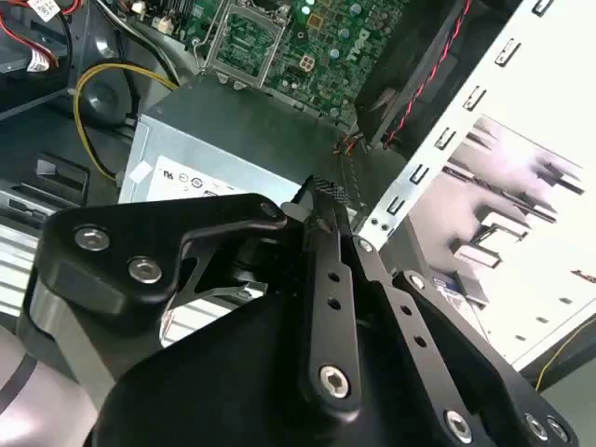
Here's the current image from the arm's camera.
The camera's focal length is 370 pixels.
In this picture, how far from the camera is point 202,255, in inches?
Roughly 3.9 in.
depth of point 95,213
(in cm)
Approximately 8.2 cm.
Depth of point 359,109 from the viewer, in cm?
Maybe 26.1 cm.
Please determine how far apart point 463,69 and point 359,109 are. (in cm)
About 9.6 cm, straight-line.
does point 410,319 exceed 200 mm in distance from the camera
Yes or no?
no
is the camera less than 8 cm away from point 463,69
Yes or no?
no
